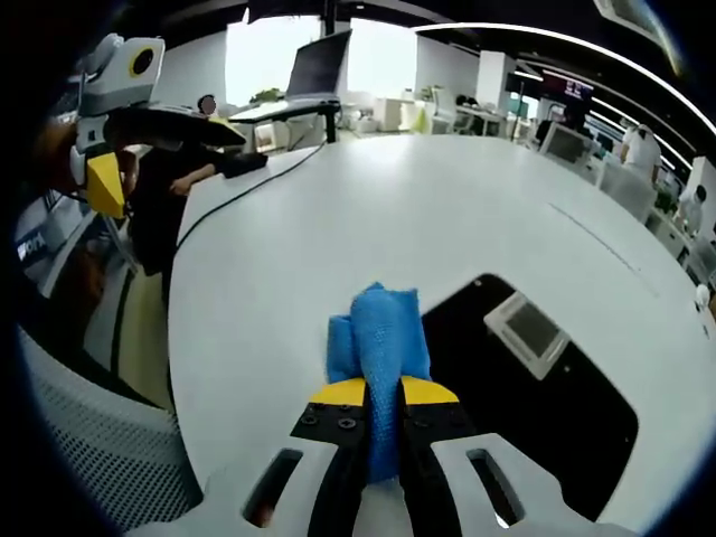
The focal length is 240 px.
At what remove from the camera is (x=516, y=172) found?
0.448 metres

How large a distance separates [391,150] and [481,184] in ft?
0.730

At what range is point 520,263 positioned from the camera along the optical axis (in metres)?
0.215

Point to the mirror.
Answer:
(537, 392)

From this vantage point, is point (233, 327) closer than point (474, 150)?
Yes

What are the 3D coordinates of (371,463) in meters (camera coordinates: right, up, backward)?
(0.000, -0.079, -0.075)

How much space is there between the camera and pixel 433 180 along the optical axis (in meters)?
0.352

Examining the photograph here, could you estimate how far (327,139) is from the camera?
0.770m

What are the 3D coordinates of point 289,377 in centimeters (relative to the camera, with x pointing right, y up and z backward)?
(-5.3, -6.5, -13.2)

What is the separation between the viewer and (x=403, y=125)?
396.7cm

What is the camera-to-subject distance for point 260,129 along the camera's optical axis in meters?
2.961

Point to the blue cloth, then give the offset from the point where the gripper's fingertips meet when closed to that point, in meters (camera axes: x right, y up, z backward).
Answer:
[378,333], offset (-0.008, 0.026, 0.012)

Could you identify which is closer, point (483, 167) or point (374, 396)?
point (374, 396)

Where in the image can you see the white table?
[369,213]

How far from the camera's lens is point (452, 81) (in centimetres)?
387.2

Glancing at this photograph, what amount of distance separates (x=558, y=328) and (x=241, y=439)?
0.247m

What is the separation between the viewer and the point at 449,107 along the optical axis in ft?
9.037

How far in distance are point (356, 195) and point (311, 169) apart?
142mm

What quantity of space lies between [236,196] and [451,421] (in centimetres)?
37.5

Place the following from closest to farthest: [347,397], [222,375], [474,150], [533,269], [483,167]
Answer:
[347,397]
[222,375]
[533,269]
[483,167]
[474,150]
